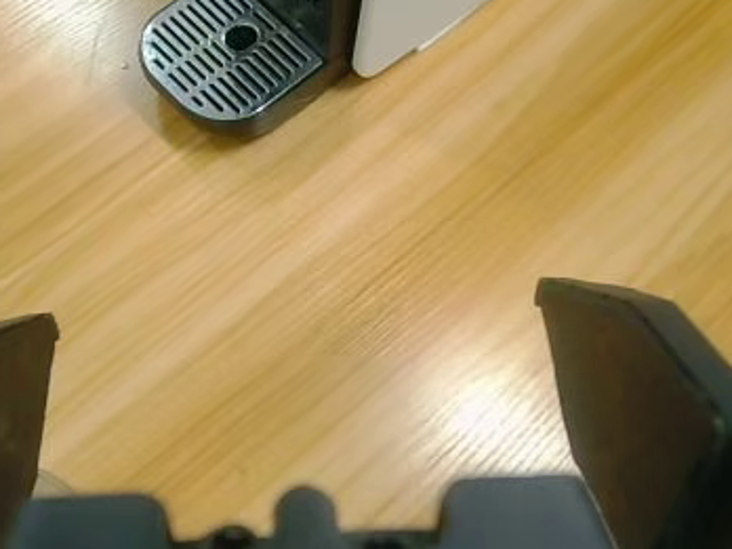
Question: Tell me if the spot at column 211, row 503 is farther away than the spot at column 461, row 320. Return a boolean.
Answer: False

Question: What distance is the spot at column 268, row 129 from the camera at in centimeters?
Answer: 34.9 centimetres

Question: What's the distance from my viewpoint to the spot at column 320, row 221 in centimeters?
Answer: 33.6 centimetres

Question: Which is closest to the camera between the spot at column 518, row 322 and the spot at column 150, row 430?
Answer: The spot at column 150, row 430

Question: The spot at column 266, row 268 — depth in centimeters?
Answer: 32.1 centimetres

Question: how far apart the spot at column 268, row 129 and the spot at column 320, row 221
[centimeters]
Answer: 6.0 centimetres

